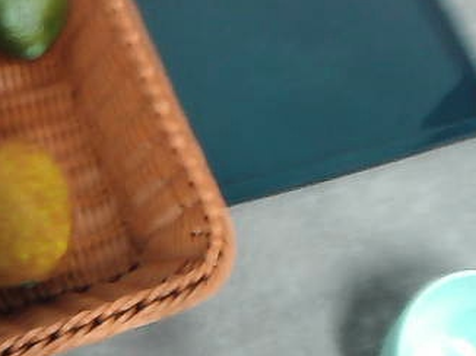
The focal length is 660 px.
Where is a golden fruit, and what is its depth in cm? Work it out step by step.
Pixel: (12, 212)
Edges: (9, 140), (17, 285)
Apparent span = √((17 - 9)² + (285 - 140)²) = 145 px
True span ≈ 6.7 cm
Distance = focal length × true span / apparent span = 660 × 6.7 / 145 = 30.5 cm
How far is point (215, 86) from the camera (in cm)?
41.3
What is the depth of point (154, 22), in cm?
41.6
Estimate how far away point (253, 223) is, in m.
0.394
